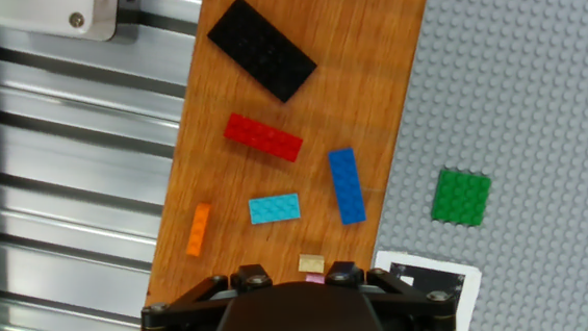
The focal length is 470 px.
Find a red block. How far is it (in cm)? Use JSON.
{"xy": [252, 133], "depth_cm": 29.2}
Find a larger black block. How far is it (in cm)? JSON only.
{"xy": [246, 35], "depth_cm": 28.9}
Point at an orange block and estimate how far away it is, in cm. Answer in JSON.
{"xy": [201, 212], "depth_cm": 29.9}
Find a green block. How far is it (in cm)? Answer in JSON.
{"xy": [462, 189], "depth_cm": 30.4}
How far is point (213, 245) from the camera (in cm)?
31.1
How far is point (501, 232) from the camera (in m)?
0.311
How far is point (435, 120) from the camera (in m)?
0.300
